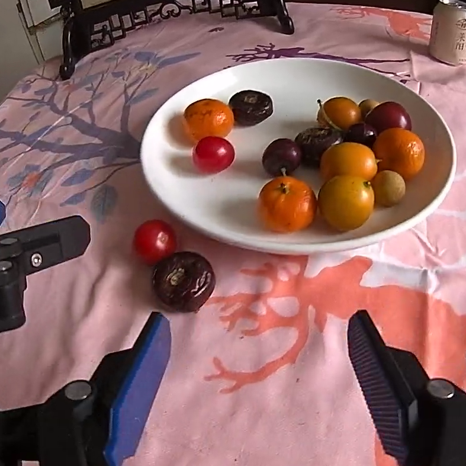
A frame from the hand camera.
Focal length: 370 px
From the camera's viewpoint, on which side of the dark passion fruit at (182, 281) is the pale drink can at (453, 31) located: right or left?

Right.

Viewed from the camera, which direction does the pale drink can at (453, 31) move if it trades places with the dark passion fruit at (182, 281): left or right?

Left.

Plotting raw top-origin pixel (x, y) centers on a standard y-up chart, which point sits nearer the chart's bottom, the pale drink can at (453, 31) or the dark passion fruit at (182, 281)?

The pale drink can.

